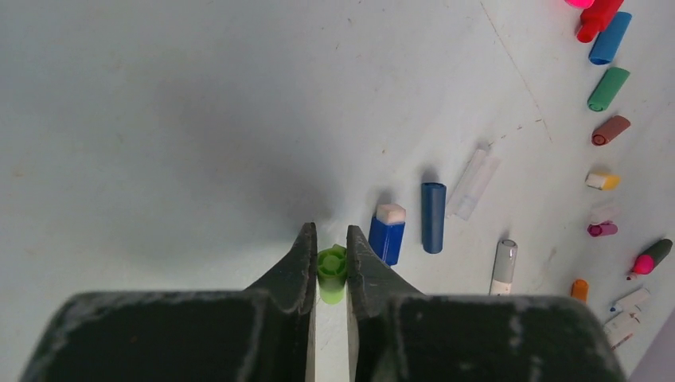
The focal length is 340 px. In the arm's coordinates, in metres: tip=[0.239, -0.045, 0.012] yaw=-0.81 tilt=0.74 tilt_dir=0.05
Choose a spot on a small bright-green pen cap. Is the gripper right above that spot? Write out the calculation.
Small bright-green pen cap: pixel (332, 271)
Spot straight below the gripper: (325, 225)
Offset right in the picture ≈ -0.012 m (as if seen from straight overhead; perspective puts the point's pixel right of the landing spot)
Offset up in the picture ≈ -0.004 m
Picture right, in the arm's axes = (cos(yaw), sin(yaw)) = (cos(-0.81), sin(-0.81)) = (0.689, -0.724)
Picture up, in the arm's axes = (-sin(yaw), cos(yaw)) = (0.724, 0.689)
Move = offset right × picture right + offset up × picture up = -0.012 × (0.689, -0.724) + (-0.004) × (0.724, 0.689) = (-0.011, 0.006) m
Goal = tip + move = (0.239, -0.045) + (-0.011, 0.006) = (0.228, -0.039) m
Distance to move = √((-0.011)² + 0.006²) = 0.013 m
Lined up (within 0.02 m)? 0.013 < 0.02, so yes
